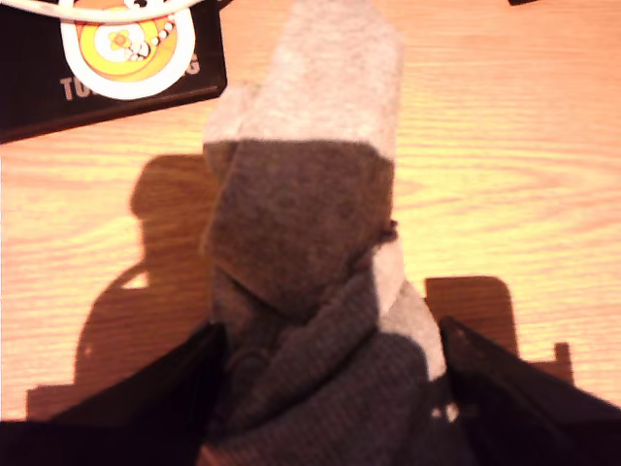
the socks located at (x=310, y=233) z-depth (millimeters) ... 120
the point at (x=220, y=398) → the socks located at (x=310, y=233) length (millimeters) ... 51
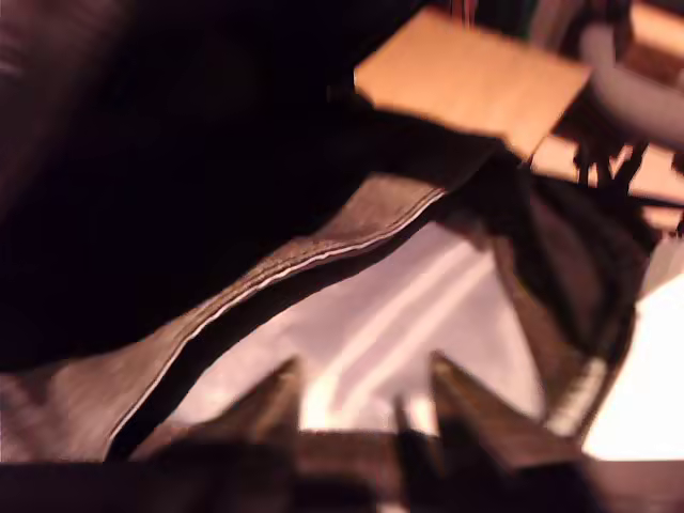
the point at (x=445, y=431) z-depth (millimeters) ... 120
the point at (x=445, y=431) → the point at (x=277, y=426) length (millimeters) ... 42
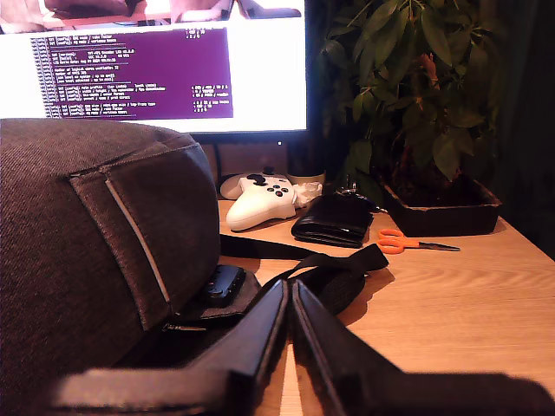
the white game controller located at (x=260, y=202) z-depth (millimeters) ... 540
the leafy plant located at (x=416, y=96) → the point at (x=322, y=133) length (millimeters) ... 139
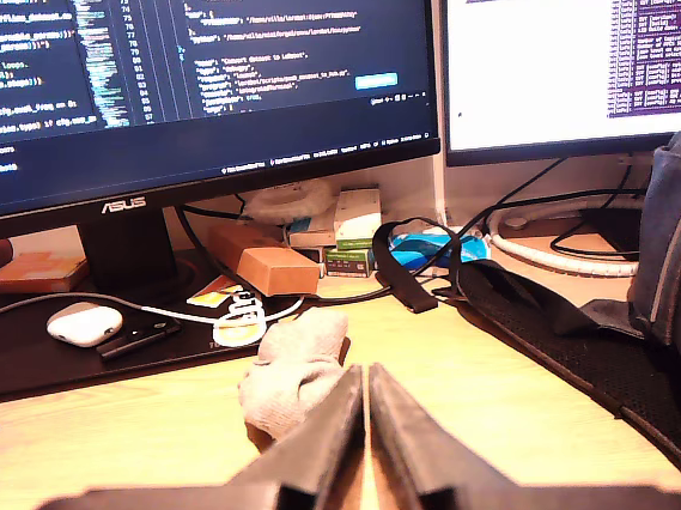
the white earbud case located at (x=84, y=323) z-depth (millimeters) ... 476
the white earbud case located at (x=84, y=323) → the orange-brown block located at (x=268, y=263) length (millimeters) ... 167
